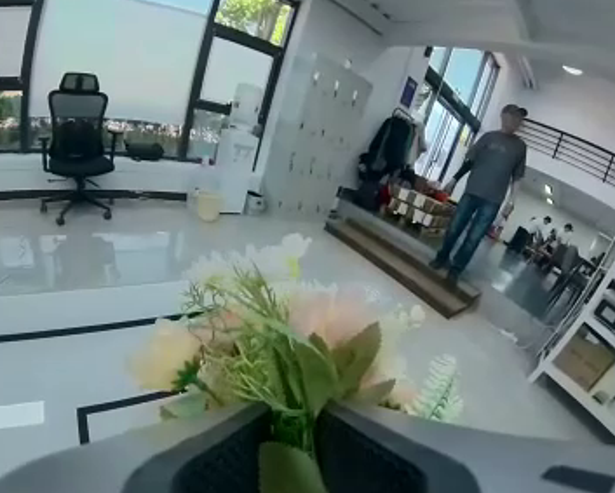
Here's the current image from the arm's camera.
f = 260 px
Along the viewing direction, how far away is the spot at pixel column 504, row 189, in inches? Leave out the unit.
83.0
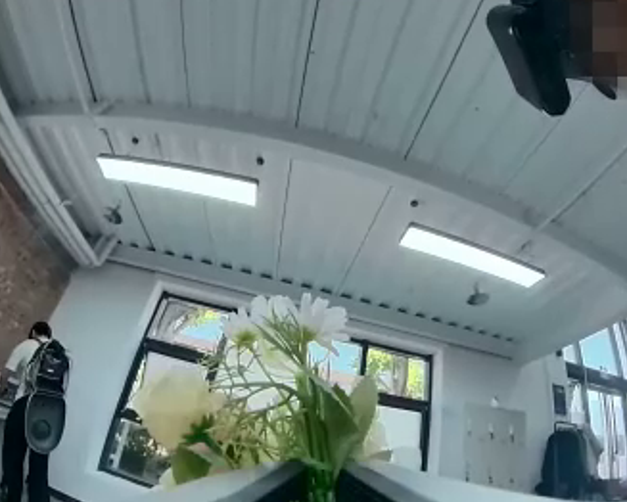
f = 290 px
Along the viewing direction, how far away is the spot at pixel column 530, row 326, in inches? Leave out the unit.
122.3
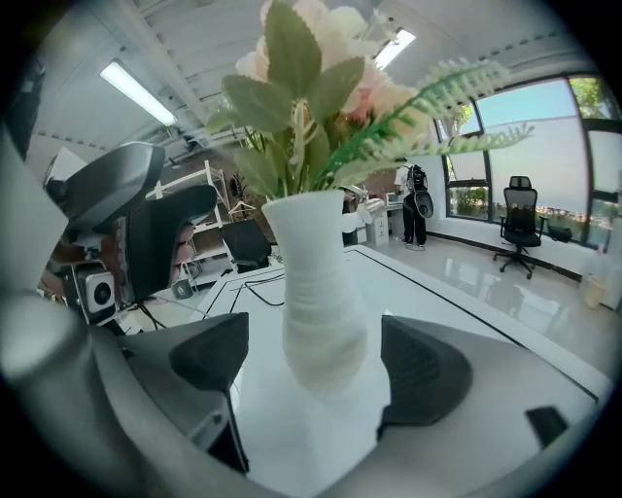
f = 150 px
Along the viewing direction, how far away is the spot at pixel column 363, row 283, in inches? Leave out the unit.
13.9
